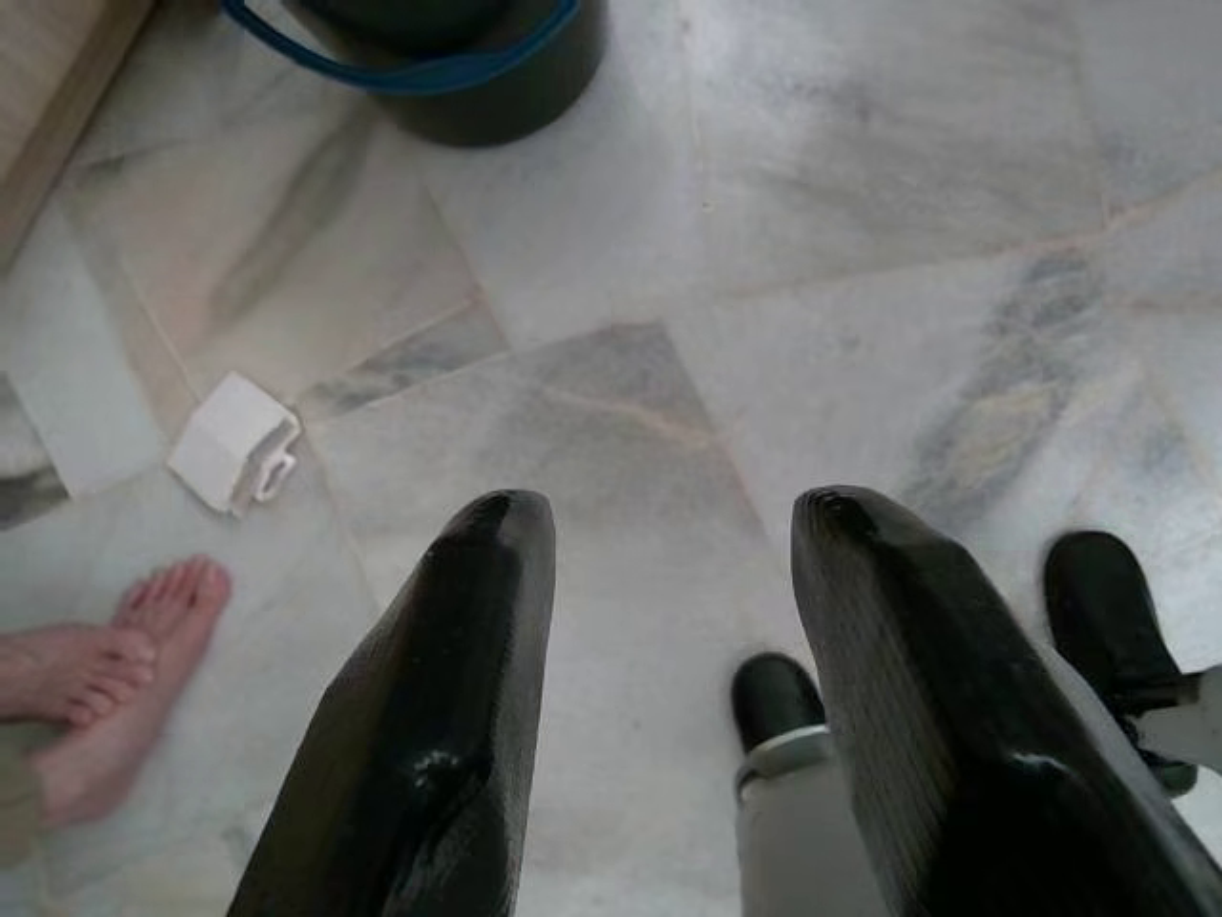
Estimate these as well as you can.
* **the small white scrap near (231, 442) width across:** 10.4 cm
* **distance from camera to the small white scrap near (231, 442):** 68.0 cm
